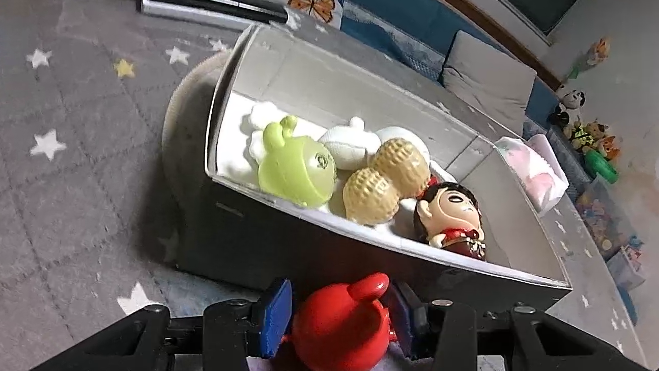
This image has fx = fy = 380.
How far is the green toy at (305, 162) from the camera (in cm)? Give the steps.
Real span ≈ 4.3 cm
Opposite edges: (261, 158), (335, 165)
Apparent span = sqrt((335 - 261)^2 + (165 - 158)^2) = 74 px
Depth = focal length * real span / apparent span = 380 * 4.3 / 74 = 22.1 cm
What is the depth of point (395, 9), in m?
1.74
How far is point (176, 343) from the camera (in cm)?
8.6
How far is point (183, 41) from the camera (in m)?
0.32
